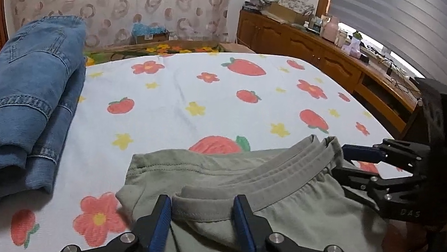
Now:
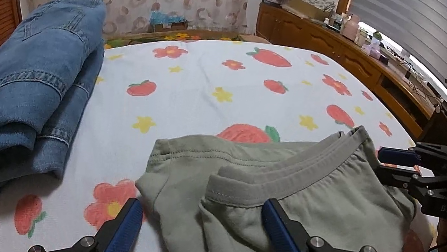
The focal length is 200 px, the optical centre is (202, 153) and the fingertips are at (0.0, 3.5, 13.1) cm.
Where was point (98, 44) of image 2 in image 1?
[79, 64]
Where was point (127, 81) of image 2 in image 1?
[107, 99]
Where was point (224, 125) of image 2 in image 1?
[197, 138]
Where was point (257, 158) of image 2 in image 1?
[227, 167]
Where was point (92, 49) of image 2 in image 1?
[74, 69]
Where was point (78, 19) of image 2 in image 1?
[59, 41]
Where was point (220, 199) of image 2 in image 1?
[191, 208]
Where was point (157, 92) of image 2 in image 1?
[135, 109]
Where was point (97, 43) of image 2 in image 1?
[78, 63]
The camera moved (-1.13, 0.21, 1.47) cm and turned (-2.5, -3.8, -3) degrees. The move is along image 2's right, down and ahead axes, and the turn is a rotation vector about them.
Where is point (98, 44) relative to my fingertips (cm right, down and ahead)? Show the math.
In image 1: (79, 64)
Lens distortion: too large to triangulate
Depth ≈ 20.2 cm
Right of the camera ≈ -13.4 cm
Down from the camera ≈ -13.9 cm
Offset = (right, down, depth) - fingertips = (-13.4, -13.9, 20.2) - (0.0, 3.5, 13.1) = (-13.4, -17.4, 7.1) cm
Between the fingers? no
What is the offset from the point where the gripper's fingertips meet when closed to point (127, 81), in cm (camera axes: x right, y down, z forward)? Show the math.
In image 1: (107, 99)
Lens distortion: too large to triangulate
Depth ≈ 21.6 cm
Right of the camera ≈ -9.0 cm
Down from the camera ≈ -8.7 cm
Offset = (right, down, depth) - fingertips = (-9.0, -8.7, 21.6) - (0.0, 3.5, 13.1) = (-9.0, -12.2, 8.5) cm
Between the fingers? no
